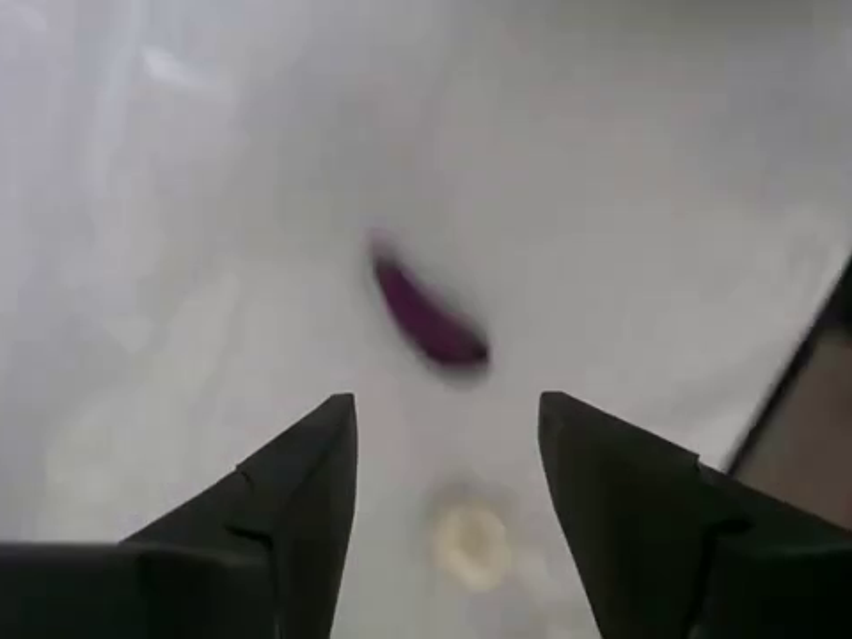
<question>What's the grasp width for the small eggplant, in centimeters?</question>
<answer>1.6 cm</answer>
<question>In the real world, how long is the small eggplant?
Options: 25.1 cm | 5.3 cm | 11.5 cm | 2.4 cm</question>
<answer>5.3 cm</answer>
<question>Need the farther of the garlic bulb and the small eggplant from the camera.
Options: the small eggplant | the garlic bulb</question>
<answer>the garlic bulb</answer>
